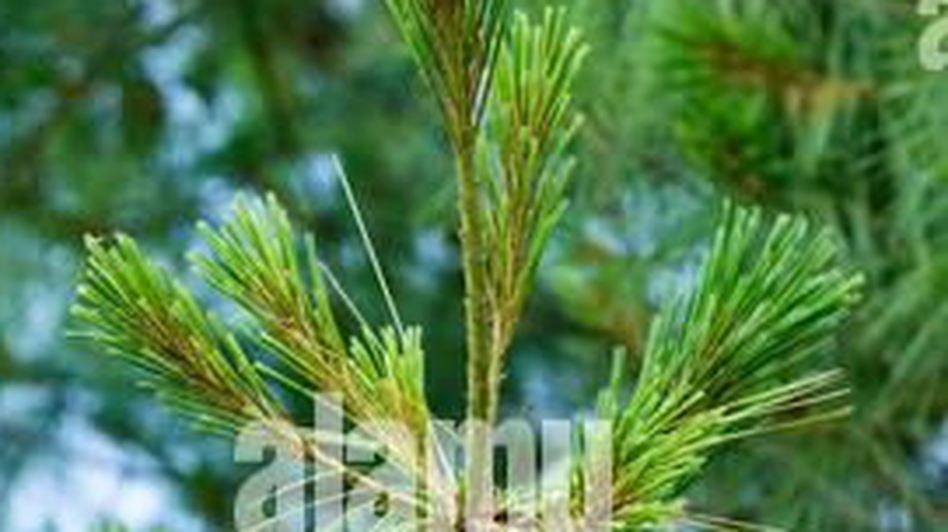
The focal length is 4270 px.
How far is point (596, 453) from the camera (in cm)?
145.3
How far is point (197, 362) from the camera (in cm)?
147.6
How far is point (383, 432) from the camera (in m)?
1.489
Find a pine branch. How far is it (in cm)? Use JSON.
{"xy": [526, 159], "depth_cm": 145.2}
